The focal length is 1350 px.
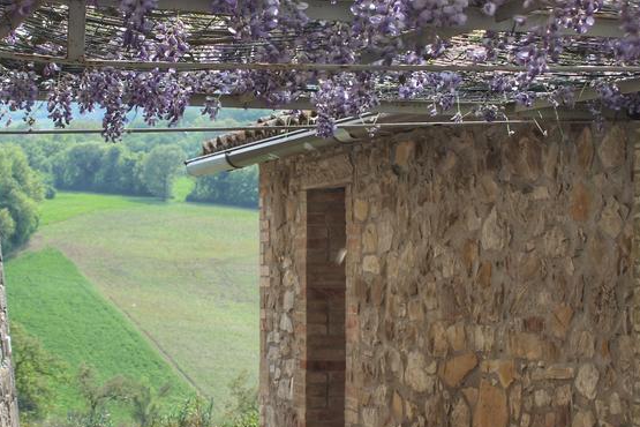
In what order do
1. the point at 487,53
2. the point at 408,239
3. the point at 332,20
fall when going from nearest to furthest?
the point at 332,20 < the point at 487,53 < the point at 408,239

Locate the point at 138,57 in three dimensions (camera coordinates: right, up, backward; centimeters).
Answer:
(-49, 43, -365)

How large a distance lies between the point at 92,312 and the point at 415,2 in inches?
977

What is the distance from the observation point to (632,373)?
15.6ft

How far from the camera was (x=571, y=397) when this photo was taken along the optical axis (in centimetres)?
514

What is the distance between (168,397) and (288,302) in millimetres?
16225

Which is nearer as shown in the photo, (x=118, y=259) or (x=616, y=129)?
(x=616, y=129)

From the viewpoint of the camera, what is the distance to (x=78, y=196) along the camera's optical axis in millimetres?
33083

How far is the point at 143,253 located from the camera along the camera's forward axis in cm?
3034

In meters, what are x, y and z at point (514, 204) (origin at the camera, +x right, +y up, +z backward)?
(0.80, 0.04, -5.61)

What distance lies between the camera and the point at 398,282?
6.65 m

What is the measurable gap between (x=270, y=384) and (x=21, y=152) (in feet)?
78.4

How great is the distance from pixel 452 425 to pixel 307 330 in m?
1.97

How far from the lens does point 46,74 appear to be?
14.3 feet

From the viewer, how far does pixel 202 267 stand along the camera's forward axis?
29.9m

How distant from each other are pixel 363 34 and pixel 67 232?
27.6 metres

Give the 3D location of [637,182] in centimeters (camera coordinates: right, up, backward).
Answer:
(108, 10, -465)

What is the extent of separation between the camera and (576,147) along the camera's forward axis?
16.9 feet

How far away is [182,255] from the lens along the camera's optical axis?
30.3 metres

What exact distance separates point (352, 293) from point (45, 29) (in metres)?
3.74

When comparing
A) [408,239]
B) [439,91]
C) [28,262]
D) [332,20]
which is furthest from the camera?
[28,262]

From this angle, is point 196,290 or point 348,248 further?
point 196,290
